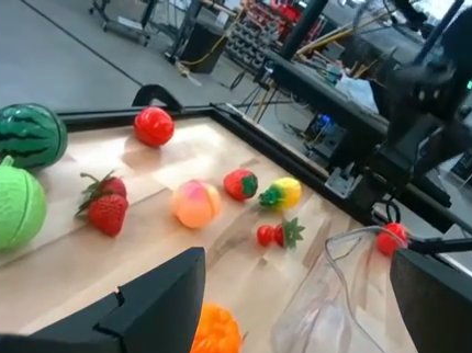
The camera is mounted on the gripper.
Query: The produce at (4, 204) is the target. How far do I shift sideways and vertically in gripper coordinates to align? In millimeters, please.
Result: Left: 188 millimeters, down: 28 millimeters.
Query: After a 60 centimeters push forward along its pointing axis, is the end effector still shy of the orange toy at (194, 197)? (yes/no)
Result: No.
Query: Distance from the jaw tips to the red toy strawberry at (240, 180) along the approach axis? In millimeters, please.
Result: ~376 millimeters.
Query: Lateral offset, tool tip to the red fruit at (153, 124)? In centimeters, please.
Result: Left: 16.9 centimeters.
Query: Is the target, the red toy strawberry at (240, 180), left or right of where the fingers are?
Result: Left.
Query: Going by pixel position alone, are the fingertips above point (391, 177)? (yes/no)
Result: No.
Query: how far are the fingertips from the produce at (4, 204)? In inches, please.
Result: ~8.9 inches.
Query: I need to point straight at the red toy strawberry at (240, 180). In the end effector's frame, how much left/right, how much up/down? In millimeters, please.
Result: Left: 48 millimeters, down: 86 millimeters.
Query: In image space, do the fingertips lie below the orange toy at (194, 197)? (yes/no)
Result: Yes.
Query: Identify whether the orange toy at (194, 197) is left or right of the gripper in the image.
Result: Left.
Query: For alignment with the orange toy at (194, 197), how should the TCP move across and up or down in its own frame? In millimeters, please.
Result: Left: 88 millimeters, down: 70 millimeters.
